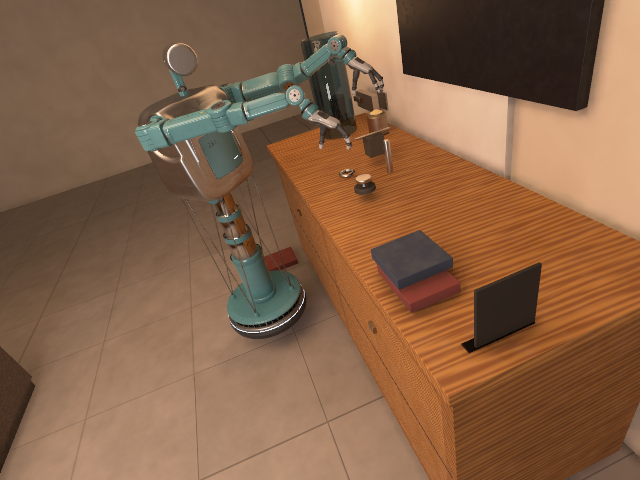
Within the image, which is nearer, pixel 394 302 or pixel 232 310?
pixel 394 302

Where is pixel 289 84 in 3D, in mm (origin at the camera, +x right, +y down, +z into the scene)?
(-137, -700, 1692)

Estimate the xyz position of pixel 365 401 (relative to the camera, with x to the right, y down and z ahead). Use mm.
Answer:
(217, 772, 1795)

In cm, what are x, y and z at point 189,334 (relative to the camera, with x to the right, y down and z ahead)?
(-85.6, 62.0, 246.5)

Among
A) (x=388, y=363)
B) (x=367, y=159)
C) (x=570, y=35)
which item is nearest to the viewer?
(x=570, y=35)

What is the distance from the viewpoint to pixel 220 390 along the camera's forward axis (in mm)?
2041

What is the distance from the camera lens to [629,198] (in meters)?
1.05

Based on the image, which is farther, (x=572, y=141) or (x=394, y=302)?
(x=572, y=141)

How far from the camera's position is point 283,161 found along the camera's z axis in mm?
2119

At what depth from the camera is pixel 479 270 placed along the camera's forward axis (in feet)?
3.48

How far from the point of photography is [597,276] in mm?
950

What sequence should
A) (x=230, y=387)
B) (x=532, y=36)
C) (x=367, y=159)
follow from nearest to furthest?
1. (x=532, y=36)
2. (x=367, y=159)
3. (x=230, y=387)

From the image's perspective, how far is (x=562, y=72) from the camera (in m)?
1.06

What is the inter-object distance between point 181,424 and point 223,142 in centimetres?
142.8

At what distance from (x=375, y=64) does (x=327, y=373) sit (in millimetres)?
1746

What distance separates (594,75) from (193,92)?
1.40 metres

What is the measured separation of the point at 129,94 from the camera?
541.5cm

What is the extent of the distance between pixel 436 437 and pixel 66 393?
225.9 cm

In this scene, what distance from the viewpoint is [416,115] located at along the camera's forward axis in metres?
1.94

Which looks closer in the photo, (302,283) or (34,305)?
(302,283)

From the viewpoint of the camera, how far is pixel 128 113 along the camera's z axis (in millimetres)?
5524

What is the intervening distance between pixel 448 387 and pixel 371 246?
0.56 m

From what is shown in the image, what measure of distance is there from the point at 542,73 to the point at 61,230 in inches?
198.28
